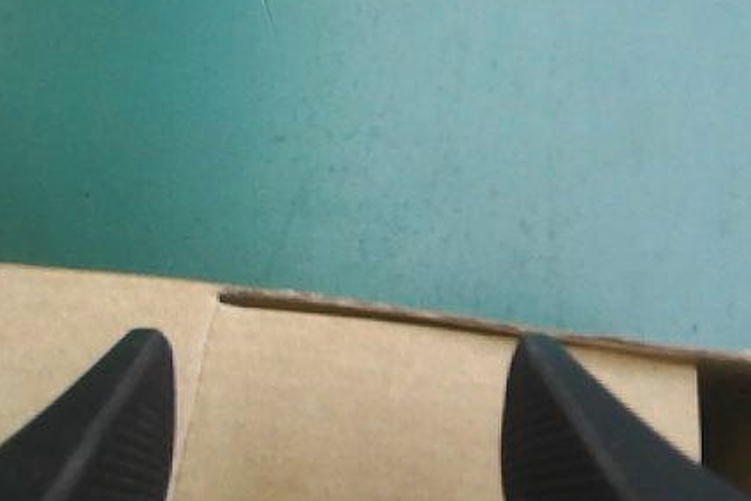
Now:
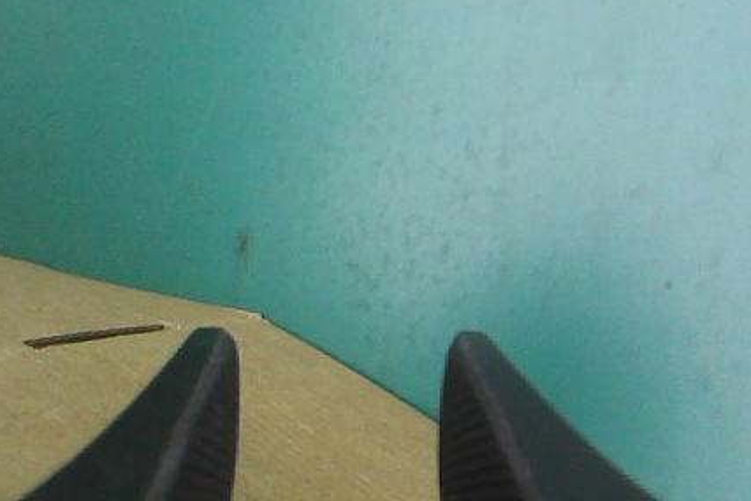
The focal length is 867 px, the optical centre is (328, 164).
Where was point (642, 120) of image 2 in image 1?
[662, 196]
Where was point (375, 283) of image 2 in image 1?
hidden
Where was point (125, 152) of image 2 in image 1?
[223, 239]
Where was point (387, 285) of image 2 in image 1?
hidden
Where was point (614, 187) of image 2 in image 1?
[645, 250]
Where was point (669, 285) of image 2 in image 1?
[696, 328]
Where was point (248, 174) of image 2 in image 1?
[335, 253]
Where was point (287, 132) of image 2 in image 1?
[366, 216]
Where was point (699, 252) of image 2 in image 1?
[717, 300]
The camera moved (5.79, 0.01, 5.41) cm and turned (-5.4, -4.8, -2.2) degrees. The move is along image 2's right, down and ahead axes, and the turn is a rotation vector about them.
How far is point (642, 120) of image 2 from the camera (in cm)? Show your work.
In image 1: (662, 196)
Lens distortion: small
With the camera's turn undone = (662, 196) rotated by (5.4, 4.8, 2.2) degrees = (749, 129)
Shift in x = 749 - 642 = 107 px
Pixels from centre = 749 - 328 = 421 px
Depth = (focal length × move right - pixels from centre × move ahead) / shift = (867 × 5.79 - 421 × 5.41) / 107 = (5019.93 - 2277.61) / 107 = 2742.32 / 107 = 25.6 cm
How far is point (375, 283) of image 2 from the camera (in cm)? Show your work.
In image 1: hidden, so can't triangulate
Depth ≈ 27.8 cm
